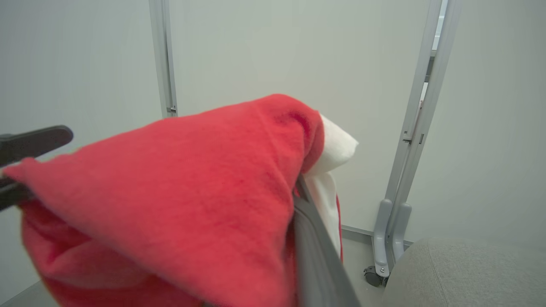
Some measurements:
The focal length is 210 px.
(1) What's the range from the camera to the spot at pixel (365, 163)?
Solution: 30.5 inches from the camera.
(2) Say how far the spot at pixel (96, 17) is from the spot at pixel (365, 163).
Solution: 44.4 inches or so.
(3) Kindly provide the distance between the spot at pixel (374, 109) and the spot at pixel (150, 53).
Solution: Approximately 32.6 inches.
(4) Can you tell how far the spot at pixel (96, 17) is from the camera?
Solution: The spot at pixel (96, 17) sits about 28.9 inches away.
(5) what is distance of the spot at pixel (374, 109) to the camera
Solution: Somewhere near 28.2 inches.
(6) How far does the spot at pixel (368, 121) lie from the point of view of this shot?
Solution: The spot at pixel (368, 121) sits about 28.9 inches away.
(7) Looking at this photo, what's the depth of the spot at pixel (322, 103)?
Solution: Looks like 30.3 inches.
